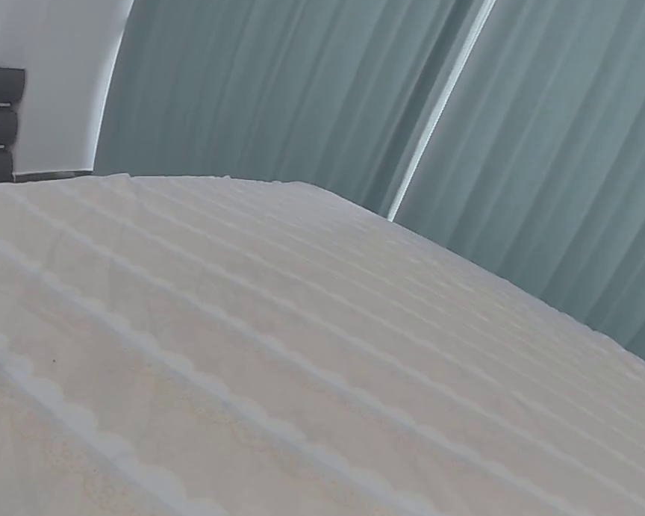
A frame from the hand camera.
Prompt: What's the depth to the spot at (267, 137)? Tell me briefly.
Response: Around 1.640 m.

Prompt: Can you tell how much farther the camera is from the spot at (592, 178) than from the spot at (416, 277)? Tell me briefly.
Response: Roughly 0.538 m.

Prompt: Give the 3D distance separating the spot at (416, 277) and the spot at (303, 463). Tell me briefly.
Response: Around 0.528 m, point to point.

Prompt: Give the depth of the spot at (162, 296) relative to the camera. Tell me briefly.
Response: Estimated at 0.315 m.

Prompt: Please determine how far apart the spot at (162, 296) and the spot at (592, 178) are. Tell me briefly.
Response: About 1.445 m, straight-line.

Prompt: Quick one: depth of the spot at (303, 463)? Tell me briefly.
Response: I'd say 0.192 m.

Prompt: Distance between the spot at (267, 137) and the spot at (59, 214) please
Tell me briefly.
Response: Somewhere around 1.307 m.

